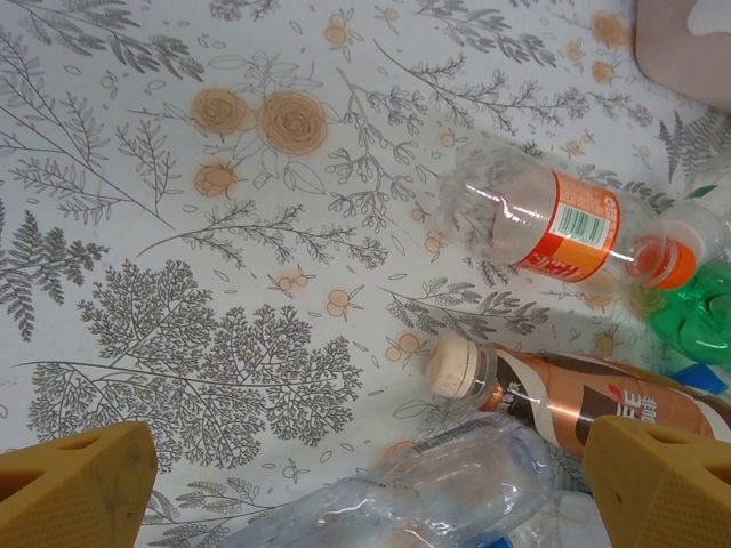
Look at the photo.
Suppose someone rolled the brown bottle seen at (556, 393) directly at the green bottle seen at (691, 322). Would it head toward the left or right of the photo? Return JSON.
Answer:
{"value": "right"}
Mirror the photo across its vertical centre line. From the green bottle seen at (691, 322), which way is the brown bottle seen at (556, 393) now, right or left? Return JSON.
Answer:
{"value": "right"}
